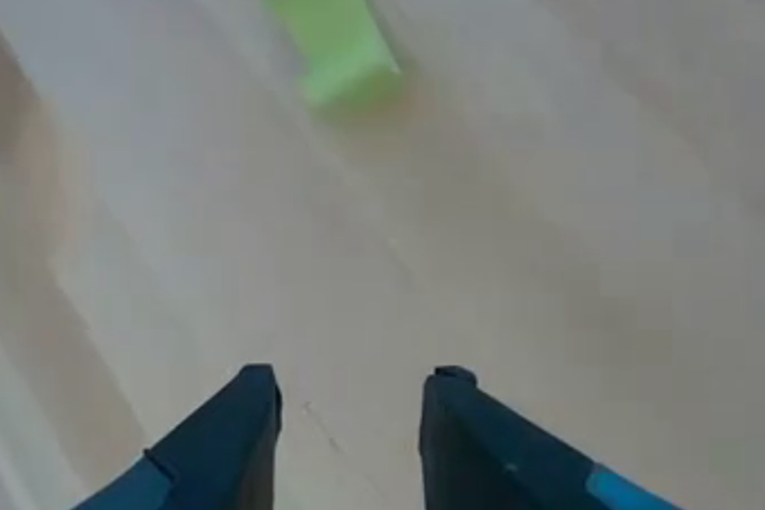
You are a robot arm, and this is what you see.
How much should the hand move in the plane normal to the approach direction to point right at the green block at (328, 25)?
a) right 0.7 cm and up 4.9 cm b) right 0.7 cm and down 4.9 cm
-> a
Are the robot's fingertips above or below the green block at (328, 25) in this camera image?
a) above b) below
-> b
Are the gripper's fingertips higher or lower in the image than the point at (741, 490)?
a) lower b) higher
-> b
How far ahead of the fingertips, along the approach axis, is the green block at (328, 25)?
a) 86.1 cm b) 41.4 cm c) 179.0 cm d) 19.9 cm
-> d
